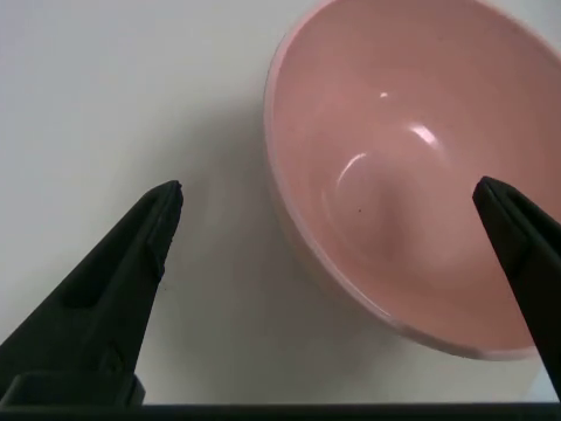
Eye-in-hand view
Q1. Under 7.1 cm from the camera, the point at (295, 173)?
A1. No.

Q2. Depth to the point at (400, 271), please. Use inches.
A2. 7.2

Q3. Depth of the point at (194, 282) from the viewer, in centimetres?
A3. 17.8

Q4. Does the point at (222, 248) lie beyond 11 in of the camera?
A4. No.

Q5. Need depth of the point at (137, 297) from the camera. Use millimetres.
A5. 96

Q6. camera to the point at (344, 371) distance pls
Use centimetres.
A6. 17.6

